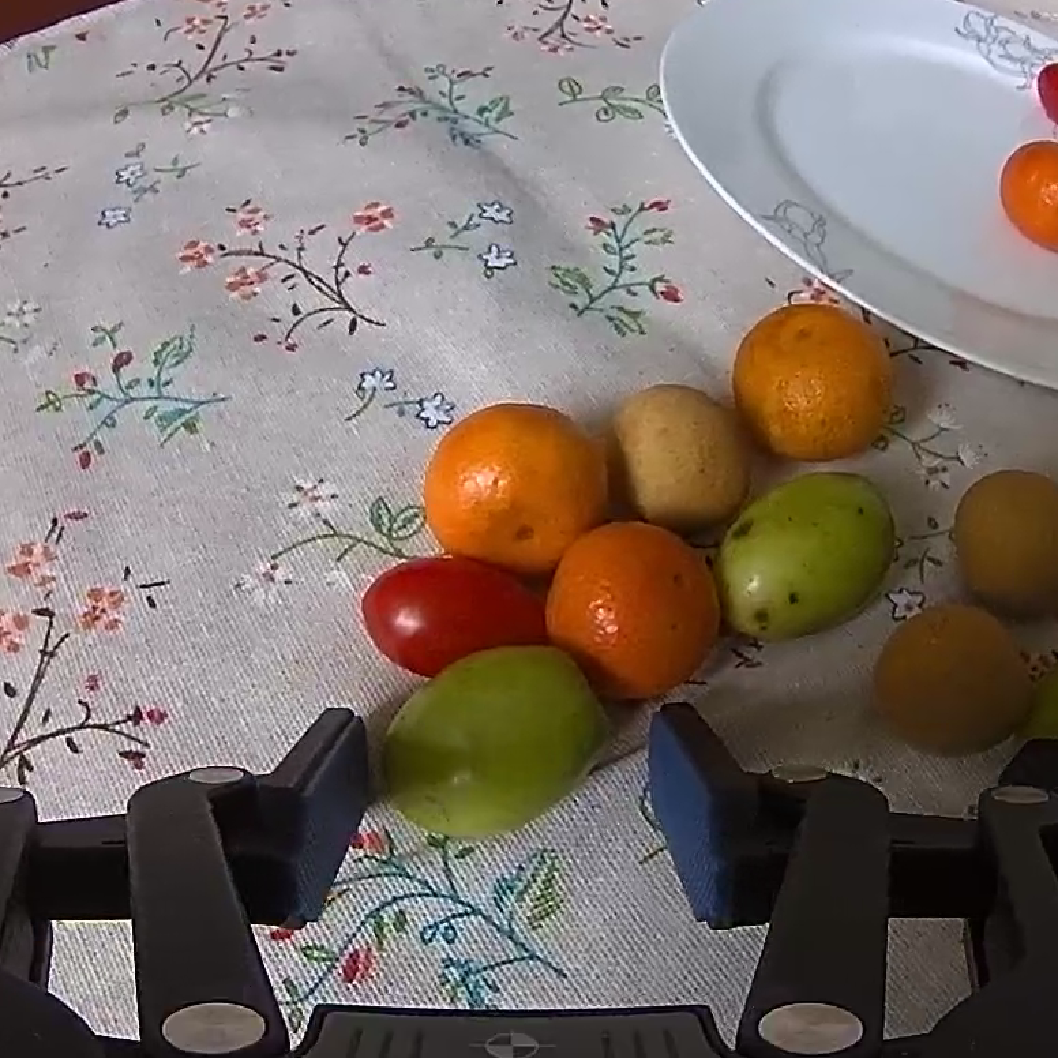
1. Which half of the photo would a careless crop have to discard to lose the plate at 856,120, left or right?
right
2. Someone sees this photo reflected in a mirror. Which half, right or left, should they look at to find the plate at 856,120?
left
